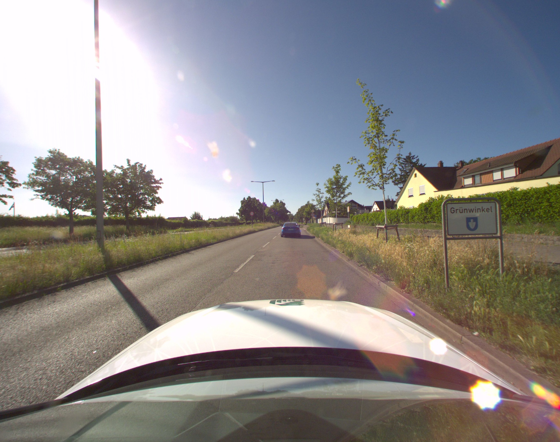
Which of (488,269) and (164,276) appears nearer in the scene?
(488,269)

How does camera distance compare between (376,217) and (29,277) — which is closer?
(29,277)

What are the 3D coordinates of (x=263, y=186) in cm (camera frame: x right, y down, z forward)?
(-546, -871, 5494)

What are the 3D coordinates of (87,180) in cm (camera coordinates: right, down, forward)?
(-2442, -487, 2600)

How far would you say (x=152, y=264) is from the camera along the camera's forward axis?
7.76 metres

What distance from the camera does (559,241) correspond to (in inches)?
303

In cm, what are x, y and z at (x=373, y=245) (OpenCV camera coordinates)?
(323, 93, 756)

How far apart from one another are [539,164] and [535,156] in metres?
1.61

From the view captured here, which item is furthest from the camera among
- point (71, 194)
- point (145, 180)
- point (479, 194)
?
point (145, 180)

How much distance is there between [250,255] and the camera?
928 cm

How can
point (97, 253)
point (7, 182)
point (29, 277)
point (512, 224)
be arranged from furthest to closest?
1. point (7, 182)
2. point (512, 224)
3. point (97, 253)
4. point (29, 277)

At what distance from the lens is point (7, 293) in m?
4.21

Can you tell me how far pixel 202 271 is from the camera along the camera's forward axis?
6461 millimetres

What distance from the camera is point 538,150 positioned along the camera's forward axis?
745 inches

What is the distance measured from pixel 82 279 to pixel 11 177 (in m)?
26.1

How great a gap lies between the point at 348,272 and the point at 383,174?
4.35 meters

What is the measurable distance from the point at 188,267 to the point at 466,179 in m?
29.6

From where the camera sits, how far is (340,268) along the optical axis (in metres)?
6.74

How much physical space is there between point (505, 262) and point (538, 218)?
8.88m

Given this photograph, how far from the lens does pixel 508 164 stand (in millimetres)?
19209

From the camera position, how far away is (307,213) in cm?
6579

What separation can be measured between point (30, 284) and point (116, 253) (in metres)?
2.40

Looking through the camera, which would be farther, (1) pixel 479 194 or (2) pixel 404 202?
(2) pixel 404 202
